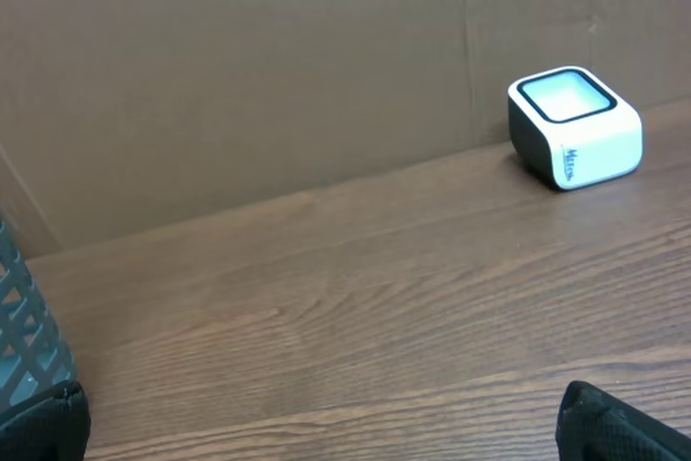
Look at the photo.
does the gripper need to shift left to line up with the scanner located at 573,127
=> no
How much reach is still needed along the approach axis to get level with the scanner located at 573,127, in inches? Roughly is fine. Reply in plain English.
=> The along-axis distance from the fingertips to the scanner located at 573,127 works out to 14 inches.
